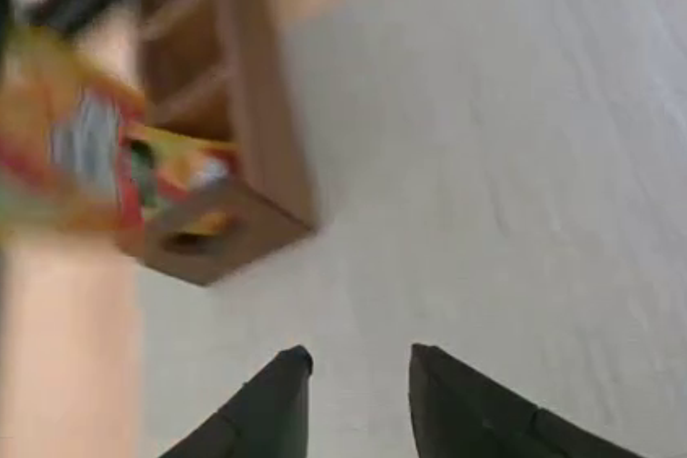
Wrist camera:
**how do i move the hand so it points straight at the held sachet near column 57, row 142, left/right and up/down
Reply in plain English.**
Go 7.9 cm left and 3.9 cm up.

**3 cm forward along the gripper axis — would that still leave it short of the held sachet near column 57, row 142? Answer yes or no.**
Yes.

